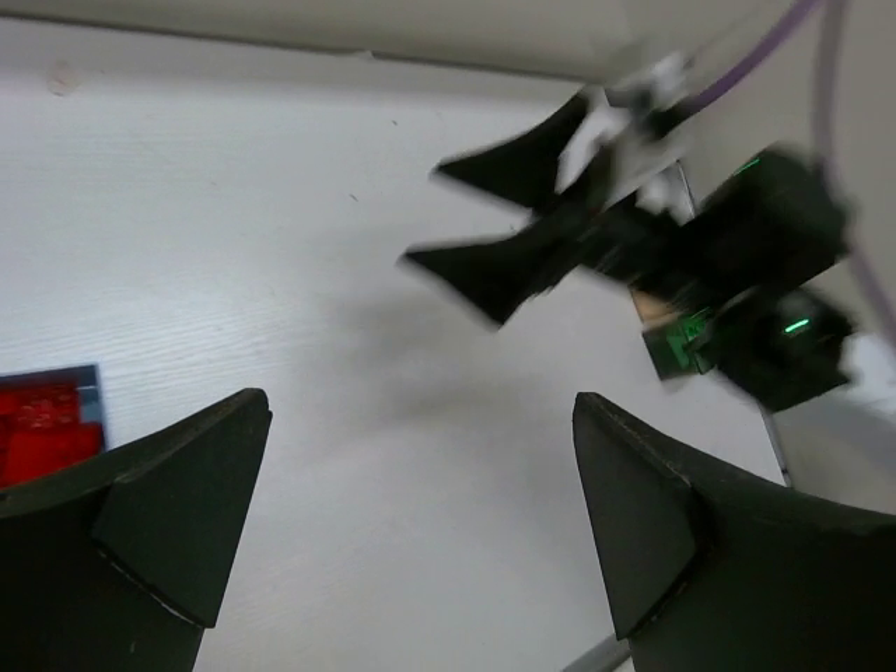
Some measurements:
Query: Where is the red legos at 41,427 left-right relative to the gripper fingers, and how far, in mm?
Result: Left 267 millimeters
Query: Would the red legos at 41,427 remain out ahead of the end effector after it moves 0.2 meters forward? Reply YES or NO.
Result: NO
